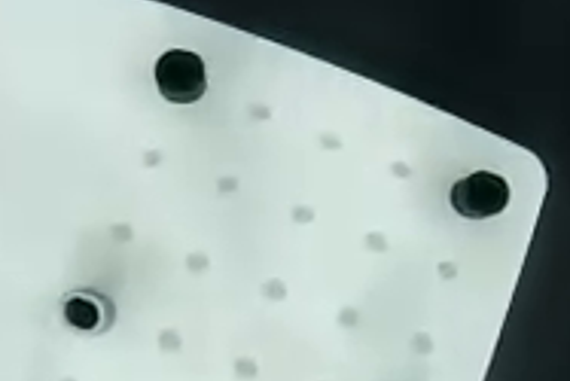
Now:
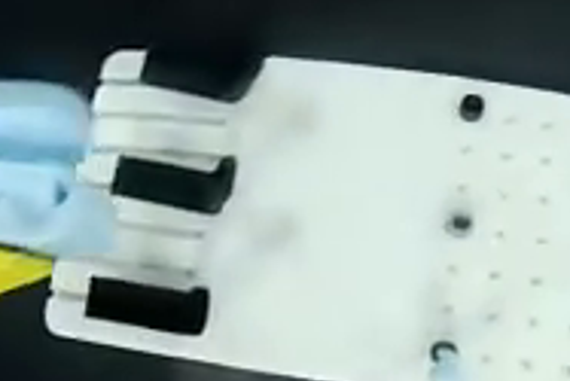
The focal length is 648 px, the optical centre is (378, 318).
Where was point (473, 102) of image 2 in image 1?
[185, 63]
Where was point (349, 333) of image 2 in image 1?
out of view
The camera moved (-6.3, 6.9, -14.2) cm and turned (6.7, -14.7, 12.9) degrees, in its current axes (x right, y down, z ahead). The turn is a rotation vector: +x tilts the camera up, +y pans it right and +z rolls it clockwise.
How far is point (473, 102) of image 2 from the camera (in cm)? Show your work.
In image 1: (185, 63)
Lens distortion: too large to triangulate
Depth ≈ 29.3 cm
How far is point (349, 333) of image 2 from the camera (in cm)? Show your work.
In image 1: out of view, so can't triangulate
Depth ≈ 29.4 cm
